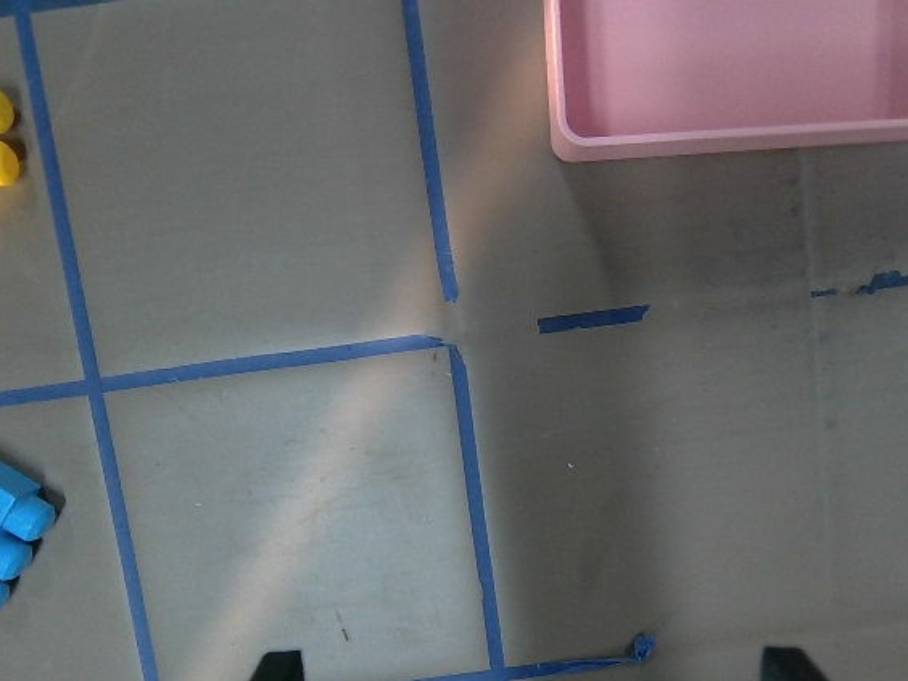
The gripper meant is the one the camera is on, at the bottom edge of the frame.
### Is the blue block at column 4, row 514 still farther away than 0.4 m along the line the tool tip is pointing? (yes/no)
no

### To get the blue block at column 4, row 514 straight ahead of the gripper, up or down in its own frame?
down

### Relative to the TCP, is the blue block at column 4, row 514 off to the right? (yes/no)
no

